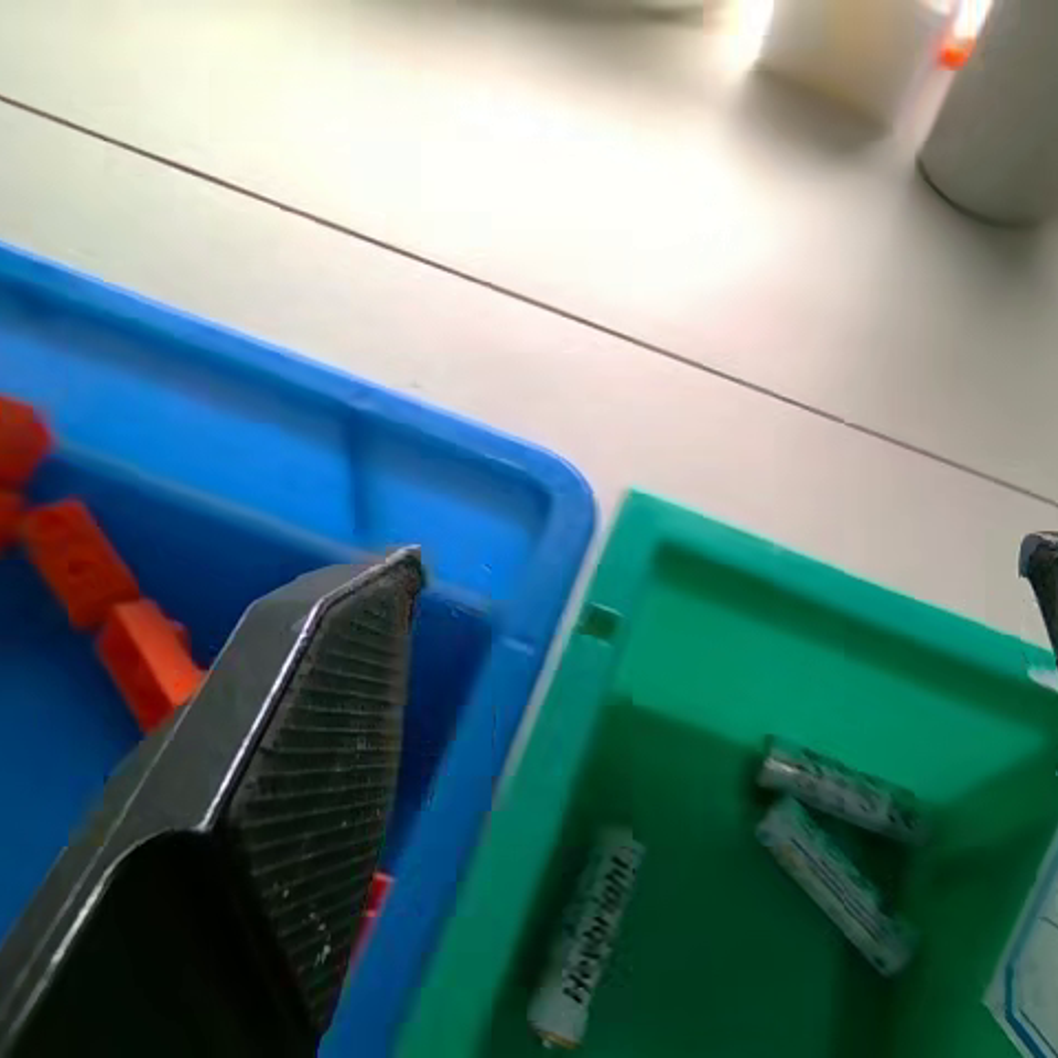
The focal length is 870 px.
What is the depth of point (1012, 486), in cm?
31.6
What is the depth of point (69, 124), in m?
0.302
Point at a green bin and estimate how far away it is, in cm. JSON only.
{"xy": [737, 673], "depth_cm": 20.6}
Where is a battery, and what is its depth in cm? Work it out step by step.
Location: (580, 953)
Edge pixels: (561, 928), (611, 945)
Size in the image = sqrt((611 - 561)^2 + (945 - 928)^2) = 53 px
Physical size: about 1.2 cm
Depth = focal length * physical size / size in the image = 870 * 1.2 / 53 = 19.7 cm
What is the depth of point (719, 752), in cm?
22.8
